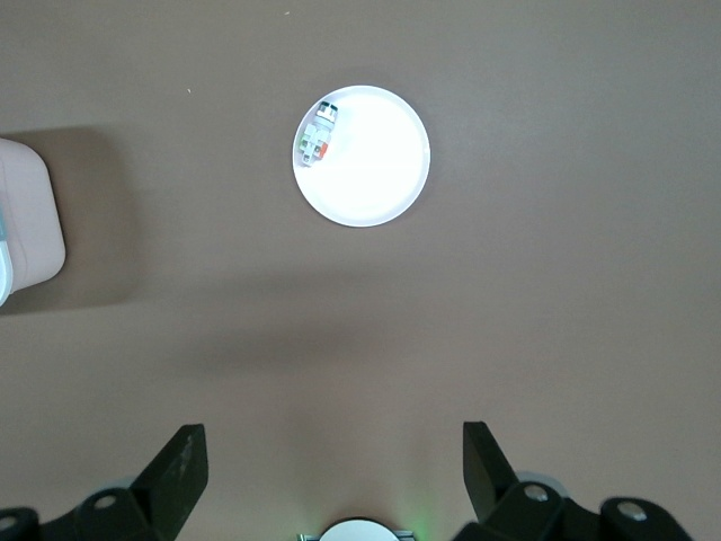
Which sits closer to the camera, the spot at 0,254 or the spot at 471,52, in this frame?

the spot at 0,254

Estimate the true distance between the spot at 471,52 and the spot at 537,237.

~26.4cm

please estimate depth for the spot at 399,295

~63.1cm

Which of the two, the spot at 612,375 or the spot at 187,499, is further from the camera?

the spot at 612,375

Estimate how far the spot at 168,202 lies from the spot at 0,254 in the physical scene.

~20.4cm

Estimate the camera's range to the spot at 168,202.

~62.2cm

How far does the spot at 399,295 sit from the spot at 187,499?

~51.0cm

